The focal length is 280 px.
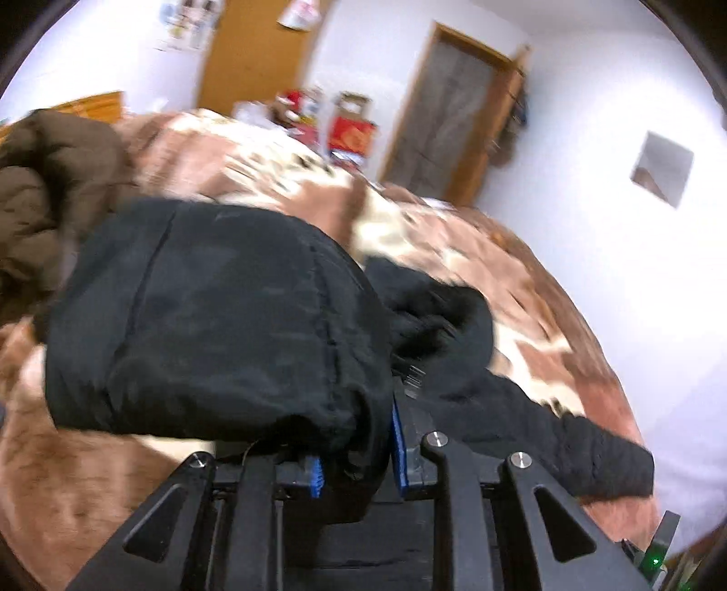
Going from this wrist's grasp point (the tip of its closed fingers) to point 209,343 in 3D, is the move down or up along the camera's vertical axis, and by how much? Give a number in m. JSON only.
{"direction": "up", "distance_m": 0.026}

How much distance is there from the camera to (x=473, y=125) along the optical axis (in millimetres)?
2340

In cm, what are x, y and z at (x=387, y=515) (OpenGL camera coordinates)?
(2.8, -20.1, -22.4)

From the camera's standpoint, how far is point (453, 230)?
758 millimetres

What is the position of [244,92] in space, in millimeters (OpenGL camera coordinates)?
(-857, 1648, -1469)

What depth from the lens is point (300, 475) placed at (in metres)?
0.06

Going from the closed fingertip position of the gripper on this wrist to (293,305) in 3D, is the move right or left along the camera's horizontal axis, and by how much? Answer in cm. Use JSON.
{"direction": "left", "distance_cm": 2.1}

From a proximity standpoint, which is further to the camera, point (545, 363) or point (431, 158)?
point (431, 158)

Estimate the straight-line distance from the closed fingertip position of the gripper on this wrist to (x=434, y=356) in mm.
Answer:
296

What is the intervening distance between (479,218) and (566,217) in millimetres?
931

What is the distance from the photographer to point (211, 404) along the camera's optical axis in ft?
0.21

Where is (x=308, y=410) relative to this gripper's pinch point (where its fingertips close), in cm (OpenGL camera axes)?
(-1.3, 0.9, 6.1)

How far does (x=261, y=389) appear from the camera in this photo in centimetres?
6.9

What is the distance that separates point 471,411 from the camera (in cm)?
32.6

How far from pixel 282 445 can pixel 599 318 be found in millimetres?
1663

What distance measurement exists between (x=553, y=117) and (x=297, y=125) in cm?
206.4

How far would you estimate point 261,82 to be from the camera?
1.44 metres

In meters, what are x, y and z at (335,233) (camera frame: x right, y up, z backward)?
(-0.051, 0.169, -0.583)

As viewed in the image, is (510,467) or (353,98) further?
(353,98)

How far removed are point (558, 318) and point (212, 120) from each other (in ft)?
3.60

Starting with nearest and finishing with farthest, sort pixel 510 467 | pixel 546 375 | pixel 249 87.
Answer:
pixel 510 467
pixel 546 375
pixel 249 87

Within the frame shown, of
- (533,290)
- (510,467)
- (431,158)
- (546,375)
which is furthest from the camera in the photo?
(431,158)

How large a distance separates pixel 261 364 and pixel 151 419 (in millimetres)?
38

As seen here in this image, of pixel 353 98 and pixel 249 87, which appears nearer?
pixel 249 87

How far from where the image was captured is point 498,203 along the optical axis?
85.17 inches

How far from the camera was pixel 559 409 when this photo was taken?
1.462ft

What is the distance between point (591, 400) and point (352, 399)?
66.5cm
